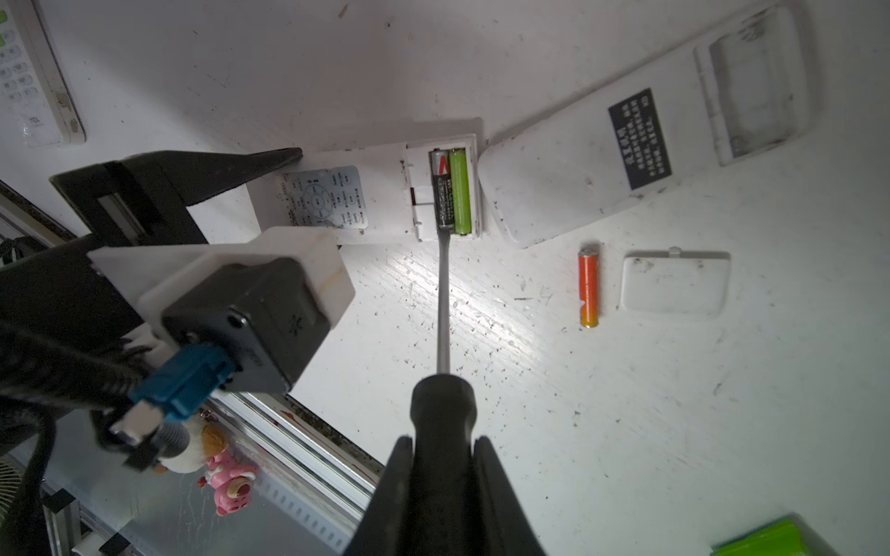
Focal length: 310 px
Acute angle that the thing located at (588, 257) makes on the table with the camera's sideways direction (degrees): 83
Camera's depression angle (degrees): 64
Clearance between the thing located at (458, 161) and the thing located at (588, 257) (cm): 6.1
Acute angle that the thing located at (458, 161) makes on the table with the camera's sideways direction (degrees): 86
